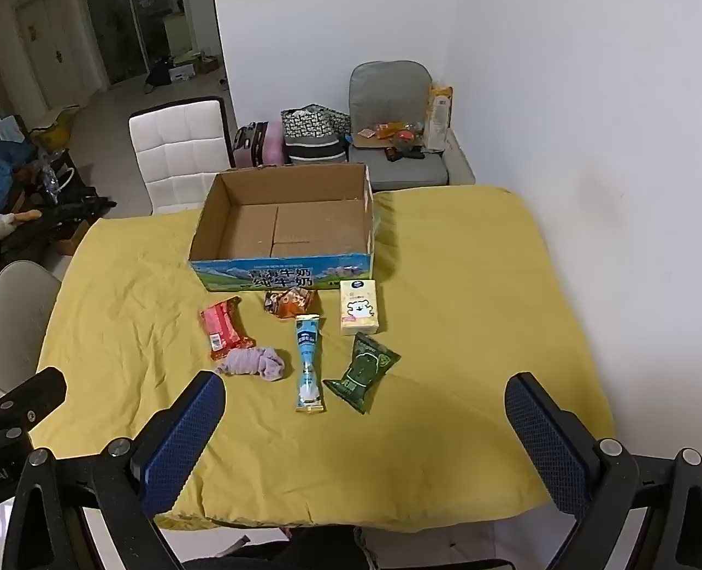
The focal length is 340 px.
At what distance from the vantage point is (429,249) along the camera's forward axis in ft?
2.375

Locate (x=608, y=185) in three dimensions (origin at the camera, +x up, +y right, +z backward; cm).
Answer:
(18.6, 48.2, -47.7)

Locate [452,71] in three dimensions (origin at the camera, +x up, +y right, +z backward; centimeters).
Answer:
(90.2, 41.8, -117.0)

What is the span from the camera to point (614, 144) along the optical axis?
1.429 feet

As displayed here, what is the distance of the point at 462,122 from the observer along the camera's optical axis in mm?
1150

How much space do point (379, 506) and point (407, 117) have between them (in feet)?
4.980

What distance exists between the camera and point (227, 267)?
61.7 centimetres

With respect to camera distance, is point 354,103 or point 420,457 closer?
point 420,457

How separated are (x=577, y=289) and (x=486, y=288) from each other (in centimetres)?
21.1

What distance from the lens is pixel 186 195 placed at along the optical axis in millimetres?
1249

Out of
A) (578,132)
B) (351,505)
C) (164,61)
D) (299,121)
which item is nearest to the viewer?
(351,505)

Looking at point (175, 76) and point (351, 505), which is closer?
point (351, 505)

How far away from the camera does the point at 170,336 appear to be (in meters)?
0.622

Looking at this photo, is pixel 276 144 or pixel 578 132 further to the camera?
pixel 276 144

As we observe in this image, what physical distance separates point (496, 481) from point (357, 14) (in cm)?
164.2

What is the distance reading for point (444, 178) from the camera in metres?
1.352

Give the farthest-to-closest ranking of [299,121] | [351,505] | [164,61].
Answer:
1. [164,61]
2. [299,121]
3. [351,505]

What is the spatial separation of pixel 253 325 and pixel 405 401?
32.1cm

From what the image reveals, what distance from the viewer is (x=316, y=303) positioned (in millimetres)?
665

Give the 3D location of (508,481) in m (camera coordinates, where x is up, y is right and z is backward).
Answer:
(-0.341, 0.267, -0.462)

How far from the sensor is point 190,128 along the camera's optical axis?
1041 mm

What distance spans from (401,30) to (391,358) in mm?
1376

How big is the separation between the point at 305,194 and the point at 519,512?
835mm
